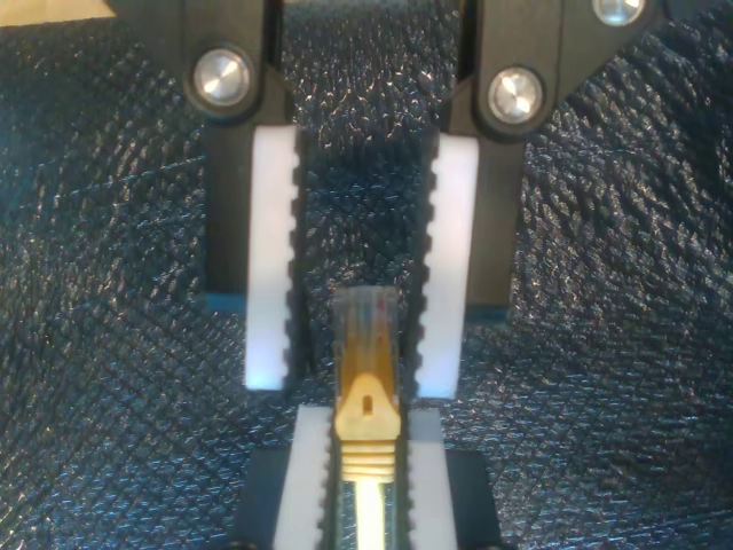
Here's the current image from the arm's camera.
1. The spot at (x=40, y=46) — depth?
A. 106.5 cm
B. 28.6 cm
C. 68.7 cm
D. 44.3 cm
D
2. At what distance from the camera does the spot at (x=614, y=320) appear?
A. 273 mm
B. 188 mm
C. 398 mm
C
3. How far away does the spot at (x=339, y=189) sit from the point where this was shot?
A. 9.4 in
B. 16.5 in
B
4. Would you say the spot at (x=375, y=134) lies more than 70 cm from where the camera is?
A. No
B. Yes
A
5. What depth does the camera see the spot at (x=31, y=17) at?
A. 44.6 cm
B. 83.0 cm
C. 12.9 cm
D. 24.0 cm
A
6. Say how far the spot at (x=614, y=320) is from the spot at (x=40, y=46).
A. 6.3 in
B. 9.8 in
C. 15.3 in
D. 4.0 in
C
